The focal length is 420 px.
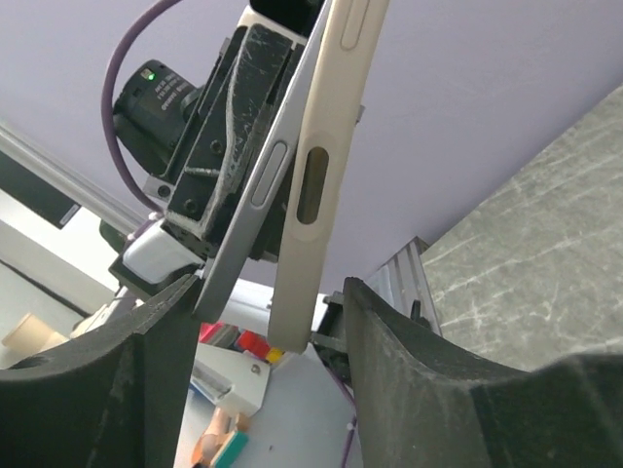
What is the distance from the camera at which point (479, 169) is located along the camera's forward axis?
671mm

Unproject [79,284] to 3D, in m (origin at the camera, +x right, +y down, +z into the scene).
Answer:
(-1.734, 0.374, 3.044)

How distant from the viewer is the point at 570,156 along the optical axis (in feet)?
1.812

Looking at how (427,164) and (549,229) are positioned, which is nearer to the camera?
(549,229)

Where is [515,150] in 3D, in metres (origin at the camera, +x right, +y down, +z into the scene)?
(0.306, -0.125, 0.651)

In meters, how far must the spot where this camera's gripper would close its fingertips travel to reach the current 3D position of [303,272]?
0.039

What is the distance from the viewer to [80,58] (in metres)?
0.624

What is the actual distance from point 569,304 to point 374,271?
0.391m

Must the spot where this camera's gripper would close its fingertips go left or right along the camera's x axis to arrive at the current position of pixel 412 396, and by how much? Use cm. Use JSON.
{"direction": "right", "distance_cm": 3.0}

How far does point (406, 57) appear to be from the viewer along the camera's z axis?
0.600 metres

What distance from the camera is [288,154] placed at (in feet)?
0.341

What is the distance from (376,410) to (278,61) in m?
0.155

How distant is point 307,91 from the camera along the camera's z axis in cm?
10.4

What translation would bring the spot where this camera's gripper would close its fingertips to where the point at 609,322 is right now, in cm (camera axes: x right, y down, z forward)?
(27.0, 5.8, 22.7)

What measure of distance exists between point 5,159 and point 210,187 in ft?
2.585

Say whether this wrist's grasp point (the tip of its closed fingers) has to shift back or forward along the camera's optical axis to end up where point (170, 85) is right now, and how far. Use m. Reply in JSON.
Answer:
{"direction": "forward", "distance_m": 0.116}

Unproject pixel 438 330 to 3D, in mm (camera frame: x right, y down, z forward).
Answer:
(161, 122, 547)

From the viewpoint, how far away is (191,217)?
19.1cm

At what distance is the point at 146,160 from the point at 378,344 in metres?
0.242

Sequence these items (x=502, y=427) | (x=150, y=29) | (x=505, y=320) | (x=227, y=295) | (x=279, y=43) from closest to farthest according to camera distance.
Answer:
(x=502, y=427) < (x=227, y=295) < (x=279, y=43) < (x=505, y=320) < (x=150, y=29)

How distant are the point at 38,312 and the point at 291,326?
11.461ft

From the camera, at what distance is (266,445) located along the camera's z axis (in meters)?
0.716

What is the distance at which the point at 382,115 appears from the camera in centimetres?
64.3

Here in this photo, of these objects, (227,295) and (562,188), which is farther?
(562,188)

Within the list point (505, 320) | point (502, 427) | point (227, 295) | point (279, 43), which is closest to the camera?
point (502, 427)

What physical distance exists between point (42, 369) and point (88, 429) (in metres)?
0.012
